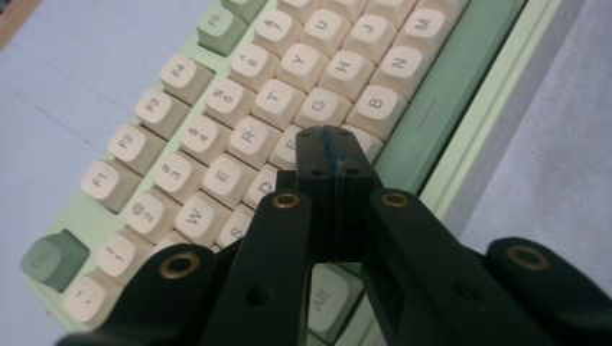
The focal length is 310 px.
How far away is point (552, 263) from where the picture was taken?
62 mm

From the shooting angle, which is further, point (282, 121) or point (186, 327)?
point (282, 121)

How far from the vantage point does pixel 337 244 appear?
0.10 m

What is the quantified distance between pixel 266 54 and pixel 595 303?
0.16 m

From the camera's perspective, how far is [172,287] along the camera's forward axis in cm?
5.7

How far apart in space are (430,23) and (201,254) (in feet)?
0.49

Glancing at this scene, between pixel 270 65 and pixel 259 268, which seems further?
pixel 270 65

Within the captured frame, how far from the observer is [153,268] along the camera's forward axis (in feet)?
0.20

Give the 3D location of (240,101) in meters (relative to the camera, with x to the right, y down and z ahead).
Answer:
(-0.035, -0.039, 0.168)

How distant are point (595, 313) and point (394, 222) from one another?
0.119 feet

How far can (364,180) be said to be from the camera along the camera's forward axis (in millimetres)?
89

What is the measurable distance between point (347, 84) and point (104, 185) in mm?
140

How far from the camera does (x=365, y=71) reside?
16.1cm

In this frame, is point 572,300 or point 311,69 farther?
point 311,69

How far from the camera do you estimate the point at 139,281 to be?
5.8 cm

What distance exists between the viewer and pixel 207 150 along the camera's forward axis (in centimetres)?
16.5

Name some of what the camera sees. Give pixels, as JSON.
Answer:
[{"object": "keys", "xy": [218, 108]}]

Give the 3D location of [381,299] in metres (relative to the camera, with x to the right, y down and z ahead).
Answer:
(0.019, 0.031, 0.078)
